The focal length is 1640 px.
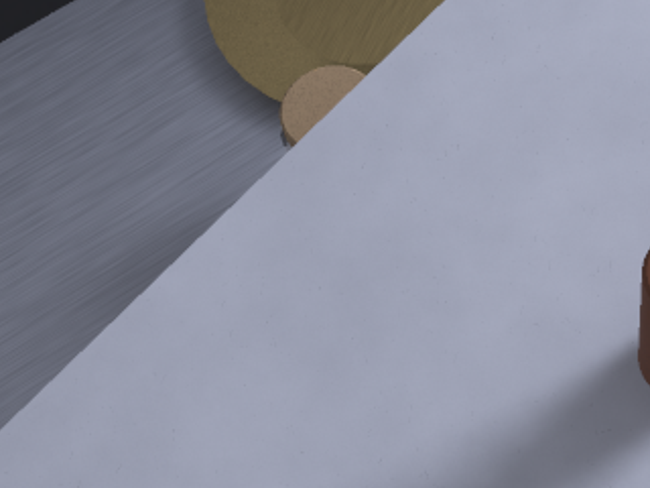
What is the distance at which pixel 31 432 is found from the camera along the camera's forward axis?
56.2cm

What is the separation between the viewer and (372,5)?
50.57 inches

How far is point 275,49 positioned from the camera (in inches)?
50.11

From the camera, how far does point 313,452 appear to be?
0.543 m

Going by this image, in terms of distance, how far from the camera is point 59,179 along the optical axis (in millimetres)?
1263

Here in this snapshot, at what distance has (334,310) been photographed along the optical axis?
564mm

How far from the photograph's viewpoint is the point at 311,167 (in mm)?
589

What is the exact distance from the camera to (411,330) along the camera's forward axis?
0.556 meters
